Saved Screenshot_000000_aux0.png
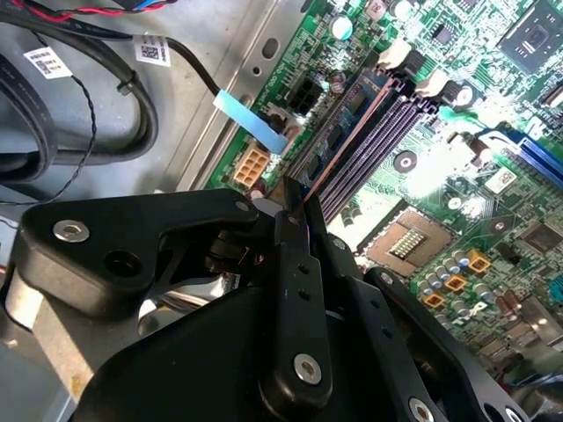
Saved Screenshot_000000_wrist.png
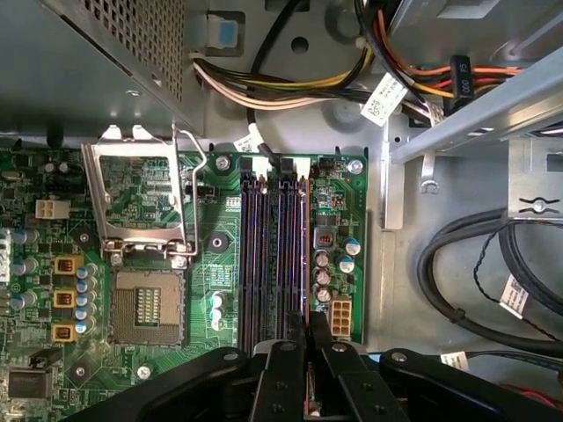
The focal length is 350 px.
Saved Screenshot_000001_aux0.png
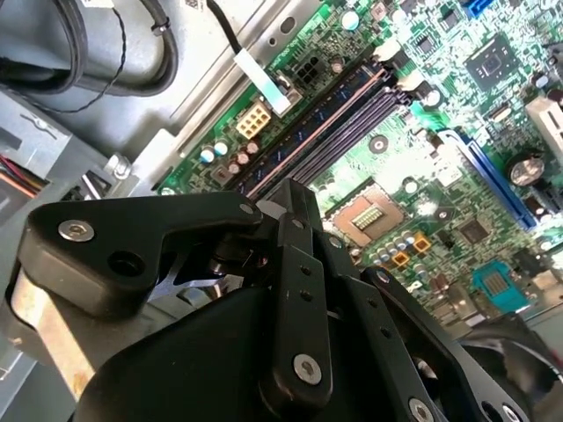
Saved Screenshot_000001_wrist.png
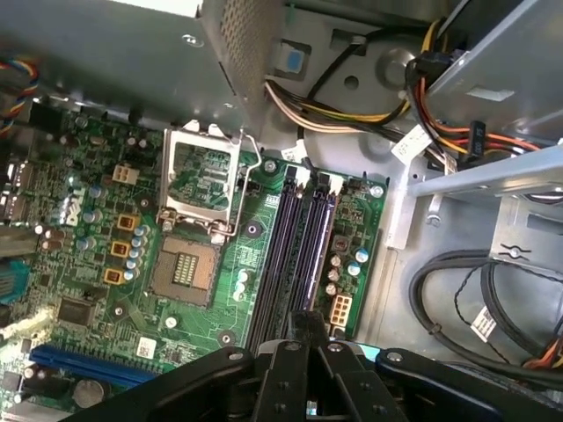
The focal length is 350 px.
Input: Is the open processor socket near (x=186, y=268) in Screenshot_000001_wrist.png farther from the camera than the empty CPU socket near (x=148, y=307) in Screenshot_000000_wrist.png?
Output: Yes.
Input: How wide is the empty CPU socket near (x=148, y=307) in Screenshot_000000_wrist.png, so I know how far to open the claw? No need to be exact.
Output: 4 cm.
